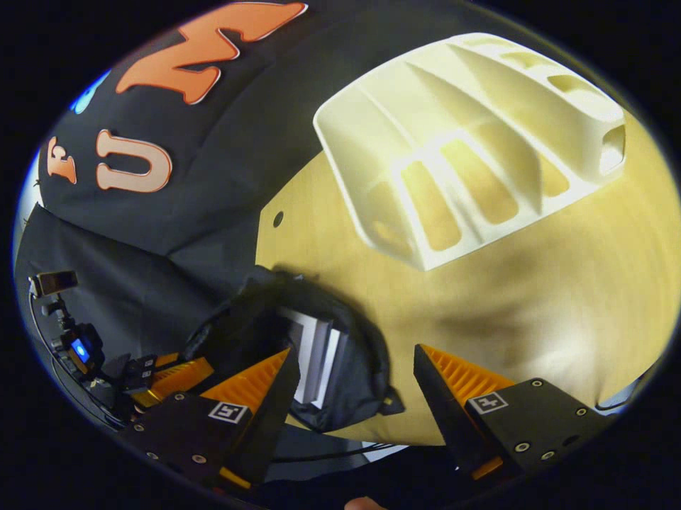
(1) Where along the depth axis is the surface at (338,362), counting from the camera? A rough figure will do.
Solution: 258 mm
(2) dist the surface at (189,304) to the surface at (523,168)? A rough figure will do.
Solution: 945 mm
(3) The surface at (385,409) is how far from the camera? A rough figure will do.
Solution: 232 mm
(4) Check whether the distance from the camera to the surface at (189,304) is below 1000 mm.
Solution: yep
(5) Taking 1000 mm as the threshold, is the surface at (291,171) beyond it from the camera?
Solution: nope
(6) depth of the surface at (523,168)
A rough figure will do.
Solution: 195 mm
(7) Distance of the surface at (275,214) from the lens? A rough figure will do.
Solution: 629 mm
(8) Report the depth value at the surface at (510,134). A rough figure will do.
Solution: 212 mm
